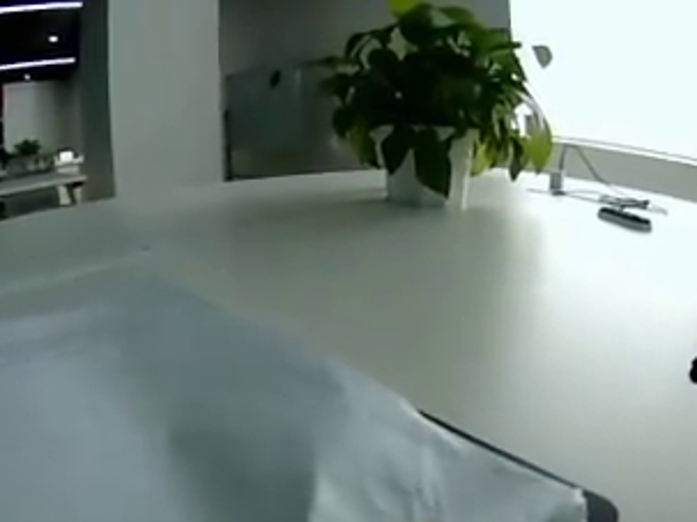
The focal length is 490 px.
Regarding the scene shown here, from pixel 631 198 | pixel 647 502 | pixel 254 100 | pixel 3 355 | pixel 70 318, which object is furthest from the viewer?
pixel 254 100

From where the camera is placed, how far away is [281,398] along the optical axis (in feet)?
0.596

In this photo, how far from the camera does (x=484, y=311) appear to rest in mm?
315

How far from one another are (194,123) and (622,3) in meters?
2.459

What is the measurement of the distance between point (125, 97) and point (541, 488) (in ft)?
9.263

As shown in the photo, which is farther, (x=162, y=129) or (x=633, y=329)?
(x=162, y=129)

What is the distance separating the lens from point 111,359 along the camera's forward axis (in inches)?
8.46

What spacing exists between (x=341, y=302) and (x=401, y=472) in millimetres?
192

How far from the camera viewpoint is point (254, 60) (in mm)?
3574

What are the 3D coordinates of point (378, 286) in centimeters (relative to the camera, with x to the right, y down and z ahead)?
(2.2, 1.9, 36.1)

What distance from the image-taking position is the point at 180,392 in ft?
0.622

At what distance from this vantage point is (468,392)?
0.697ft

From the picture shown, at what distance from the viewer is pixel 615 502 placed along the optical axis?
0.446ft

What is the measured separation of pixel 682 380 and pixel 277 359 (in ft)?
0.725

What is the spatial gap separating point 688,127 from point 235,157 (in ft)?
9.935

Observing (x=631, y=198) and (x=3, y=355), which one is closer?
(x=3, y=355)

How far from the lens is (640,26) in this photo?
1.746 m

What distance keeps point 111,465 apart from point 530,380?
191 mm

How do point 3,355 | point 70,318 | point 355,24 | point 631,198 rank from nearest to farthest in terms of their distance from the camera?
point 3,355 < point 70,318 < point 631,198 < point 355,24

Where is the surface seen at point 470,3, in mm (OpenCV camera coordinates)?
(681, -1423, 2335)

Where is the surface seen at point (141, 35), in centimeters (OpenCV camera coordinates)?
(-114.9, -134.2, 240.5)

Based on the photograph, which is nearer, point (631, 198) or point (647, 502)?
point (647, 502)

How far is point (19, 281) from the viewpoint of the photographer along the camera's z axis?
1.251 feet
